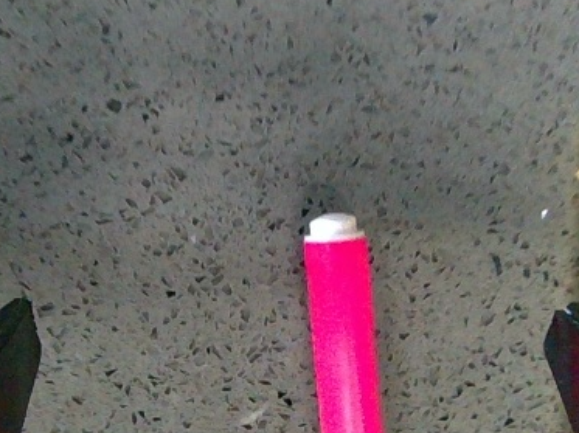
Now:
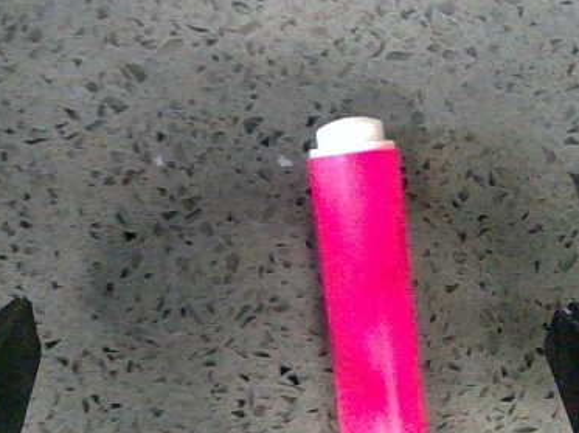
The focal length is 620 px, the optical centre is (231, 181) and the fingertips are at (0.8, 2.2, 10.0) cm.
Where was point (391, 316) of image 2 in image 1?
[360, 356]
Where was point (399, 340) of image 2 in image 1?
[365, 373]
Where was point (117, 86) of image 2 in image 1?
[164, 183]
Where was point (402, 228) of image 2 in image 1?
[369, 292]
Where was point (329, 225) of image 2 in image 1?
[317, 290]
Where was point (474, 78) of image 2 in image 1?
[423, 183]
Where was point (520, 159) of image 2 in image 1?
[455, 243]
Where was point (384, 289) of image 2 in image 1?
[355, 336]
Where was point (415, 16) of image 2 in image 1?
[381, 137]
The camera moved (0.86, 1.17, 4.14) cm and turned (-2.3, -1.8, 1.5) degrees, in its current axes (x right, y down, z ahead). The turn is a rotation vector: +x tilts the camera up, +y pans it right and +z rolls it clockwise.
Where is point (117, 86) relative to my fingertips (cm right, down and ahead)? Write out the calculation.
Match in image 1: (164, 183)
Lens distortion: small
Corrected for the turn = (164, 183) rotated by (2.3, 1.8, -1.5) degrees = (183, 160)
Disparity in y = 160 - 86 = 74 px
Pixels from centre = 160 - 181 = -21 px
Depth = (focal length * move down - pixels from centre * move ahead) / disparity = (620 * 1.17 - (-21) * 4.14) / 74 = (725.4 - (-86.94)) / 74 = 812.34 / 74 = 11.0 cm
Right of the camera = (x - centre x) * depth / focal length = (117 - 231) * 11.0 / 620 = -2.0 cm
Down from the camera = (y - centre y) * depth / focal length = (86 - 181) * 11.0 / 620 = -1.7 cm
Offset = (right, down, depth) - fingertips = (-2.0, -1.7, 11.0) - (0.8, 2.2, 10.0) = (-2.8, -3.9, 1.0) cm
If I closed now, would that point be between the fingertips? no
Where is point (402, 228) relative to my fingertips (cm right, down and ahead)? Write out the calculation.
Match in image 1: (369, 292)
Lens distortion: small
Corrected for the turn = (369, 292) rotated by (2.3, 1.8, -1.5) degrees = (391, 263)
Disparity in y = 263 - 228 = 35 px
Pixels from centre = 263 - 181 = 82 px
Depth = (focal length * move down - pixels from centre * move ahead) / disparity = (620 * 1.17 - 82 * 4.14) / 35 = (725.4 - 339.48) / 35 = 385.92 / 35 = 11.0 cm
Right of the camera = (x - centre x) * depth / focal length = (402 - 231) * 11.0 / 620 = 3.0 cm
Down from the camera = (y - centre y) * depth / focal length = (228 - 181) * 11.0 / 620 = 0.8 cm
Offset = (right, down, depth) - fingertips = (3.0, 0.8, 11.0) - (0.8, 2.2, 10.0) = (2.2, -1.4, 1.0) cm
If I closed now, would that point be between the fingertips? no
